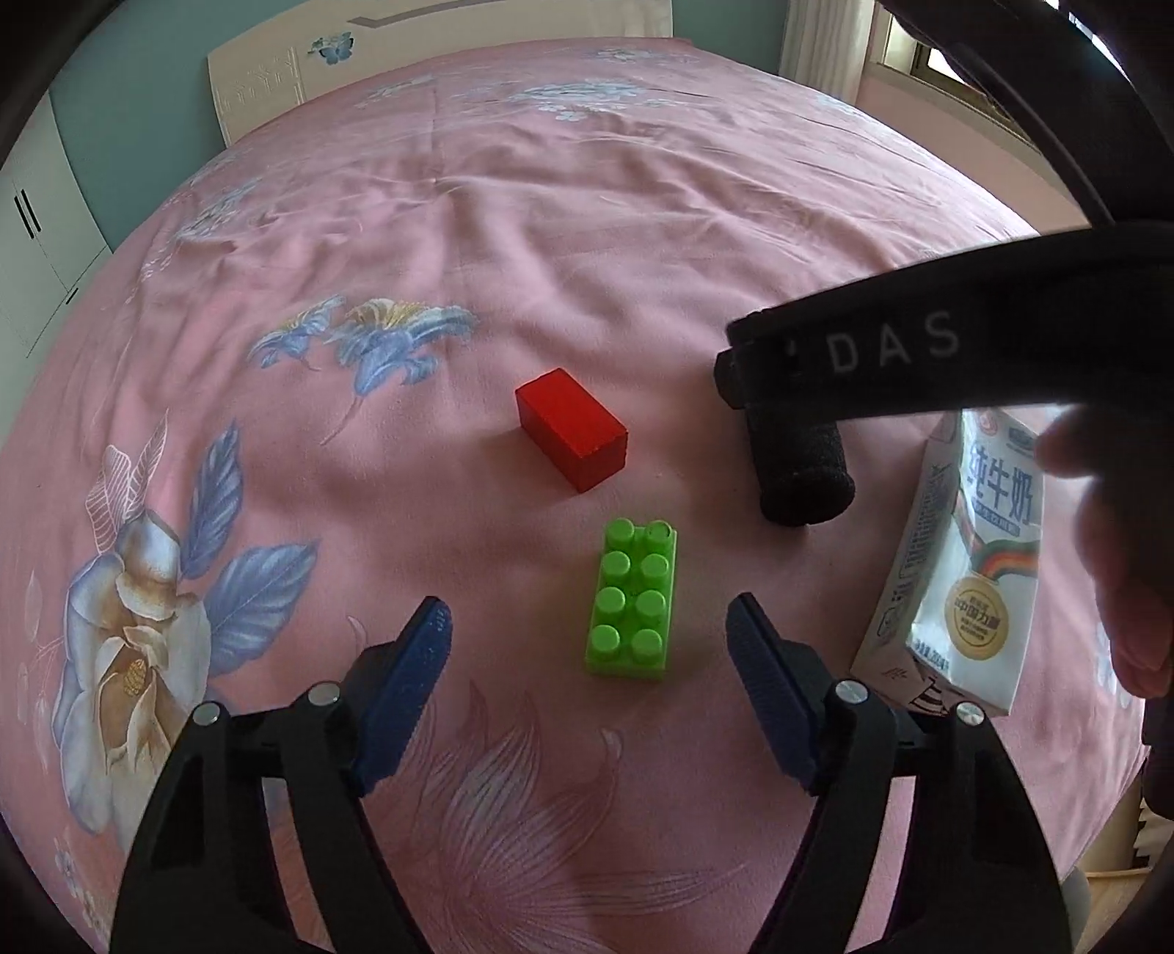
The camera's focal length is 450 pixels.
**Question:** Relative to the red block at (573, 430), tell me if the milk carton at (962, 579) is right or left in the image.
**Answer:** right

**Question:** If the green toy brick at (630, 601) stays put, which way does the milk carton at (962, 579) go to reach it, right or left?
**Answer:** left

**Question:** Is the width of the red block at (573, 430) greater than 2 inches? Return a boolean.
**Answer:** false

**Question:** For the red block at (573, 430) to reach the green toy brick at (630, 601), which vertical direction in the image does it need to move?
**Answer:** down

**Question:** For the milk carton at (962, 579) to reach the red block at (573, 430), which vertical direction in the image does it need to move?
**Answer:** up

